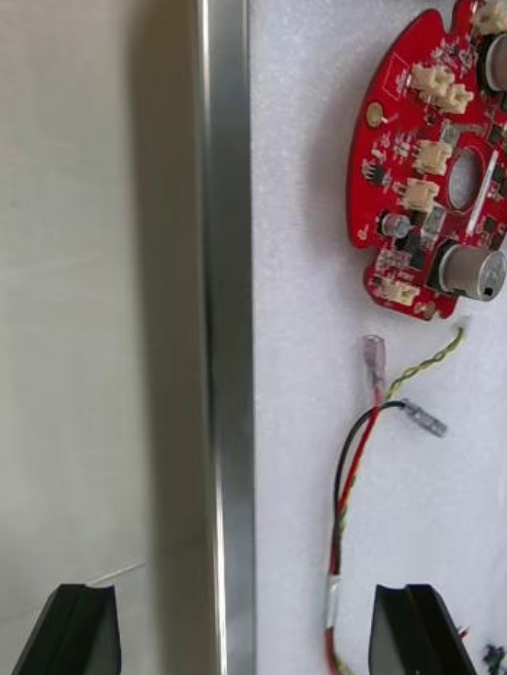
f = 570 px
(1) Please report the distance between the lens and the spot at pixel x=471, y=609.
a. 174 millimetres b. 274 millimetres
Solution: b
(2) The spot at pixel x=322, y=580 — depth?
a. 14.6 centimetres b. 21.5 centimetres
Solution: b
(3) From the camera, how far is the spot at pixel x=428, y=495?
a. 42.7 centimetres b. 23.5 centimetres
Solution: b
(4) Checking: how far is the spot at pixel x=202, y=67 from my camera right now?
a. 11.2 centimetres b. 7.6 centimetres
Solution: a
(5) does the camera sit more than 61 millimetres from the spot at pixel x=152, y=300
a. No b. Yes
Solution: b
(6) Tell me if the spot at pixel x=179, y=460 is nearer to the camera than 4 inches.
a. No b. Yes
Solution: a
